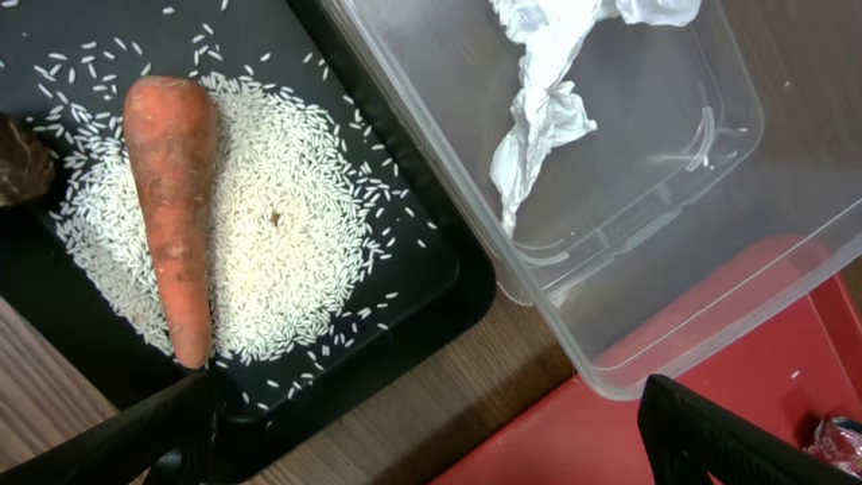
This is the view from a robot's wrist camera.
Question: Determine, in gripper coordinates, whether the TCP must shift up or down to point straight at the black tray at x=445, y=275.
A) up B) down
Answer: B)

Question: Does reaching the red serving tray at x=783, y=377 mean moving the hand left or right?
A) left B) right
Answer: B)

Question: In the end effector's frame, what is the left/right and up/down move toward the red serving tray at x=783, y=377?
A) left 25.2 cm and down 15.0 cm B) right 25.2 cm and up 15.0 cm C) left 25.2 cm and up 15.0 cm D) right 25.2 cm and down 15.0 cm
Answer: D)

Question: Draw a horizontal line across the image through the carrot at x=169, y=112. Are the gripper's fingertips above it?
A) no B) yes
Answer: A)

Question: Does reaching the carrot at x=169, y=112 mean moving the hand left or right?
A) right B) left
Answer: B)

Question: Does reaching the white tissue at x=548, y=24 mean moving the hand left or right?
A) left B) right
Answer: B)

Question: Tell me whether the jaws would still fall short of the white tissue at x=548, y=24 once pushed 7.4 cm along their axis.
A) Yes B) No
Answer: A)

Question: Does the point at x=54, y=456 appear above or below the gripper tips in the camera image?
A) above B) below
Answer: B)

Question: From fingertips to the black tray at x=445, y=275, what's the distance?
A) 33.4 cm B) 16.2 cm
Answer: B)

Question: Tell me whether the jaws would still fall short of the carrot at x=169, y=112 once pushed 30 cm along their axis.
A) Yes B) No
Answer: B)

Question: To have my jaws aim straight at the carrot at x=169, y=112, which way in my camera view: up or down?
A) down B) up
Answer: B)

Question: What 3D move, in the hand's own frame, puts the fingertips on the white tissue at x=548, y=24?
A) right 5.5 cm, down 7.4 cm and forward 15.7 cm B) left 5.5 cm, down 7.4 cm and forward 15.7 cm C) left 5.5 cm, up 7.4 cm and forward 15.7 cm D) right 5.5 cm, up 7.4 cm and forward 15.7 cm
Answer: D)

